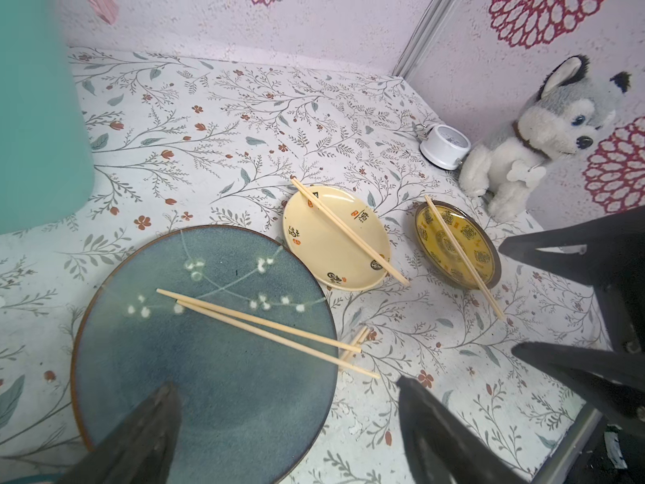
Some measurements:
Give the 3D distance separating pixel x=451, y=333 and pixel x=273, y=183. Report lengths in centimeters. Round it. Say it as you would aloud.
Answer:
Twenty-nine centimetres
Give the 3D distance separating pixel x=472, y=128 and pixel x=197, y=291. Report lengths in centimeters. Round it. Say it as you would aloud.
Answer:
Seventy-six centimetres
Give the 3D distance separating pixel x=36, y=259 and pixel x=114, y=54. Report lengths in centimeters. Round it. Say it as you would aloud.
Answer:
Thirty-four centimetres
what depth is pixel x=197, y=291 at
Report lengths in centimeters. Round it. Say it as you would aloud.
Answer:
Twenty-five centimetres
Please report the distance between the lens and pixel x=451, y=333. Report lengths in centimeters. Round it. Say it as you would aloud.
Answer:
Thirty-five centimetres
